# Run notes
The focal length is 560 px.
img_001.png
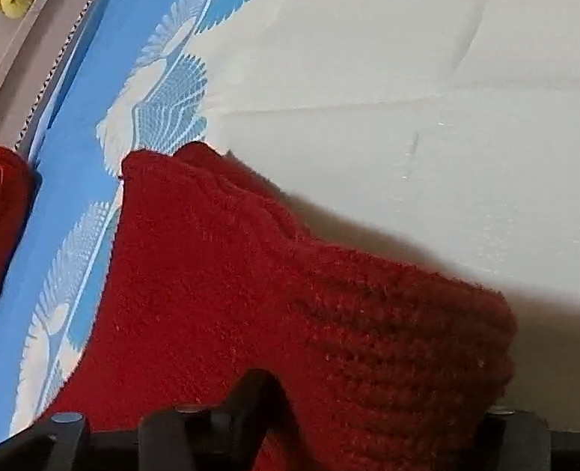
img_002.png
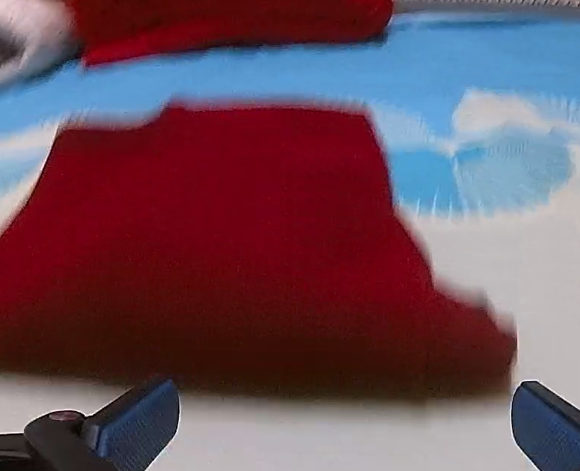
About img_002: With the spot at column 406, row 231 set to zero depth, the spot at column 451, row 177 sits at 14.3 centimetres.
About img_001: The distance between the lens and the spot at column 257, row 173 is 30.2 centimetres.
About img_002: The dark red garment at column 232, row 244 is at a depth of 31.2 centimetres.
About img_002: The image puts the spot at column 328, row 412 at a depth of 29.8 centimetres.
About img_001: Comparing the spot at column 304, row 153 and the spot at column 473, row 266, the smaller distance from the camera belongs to the spot at column 473, row 266.
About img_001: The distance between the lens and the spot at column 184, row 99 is 44.2 centimetres.
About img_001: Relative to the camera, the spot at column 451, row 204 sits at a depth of 18.9 centimetres.
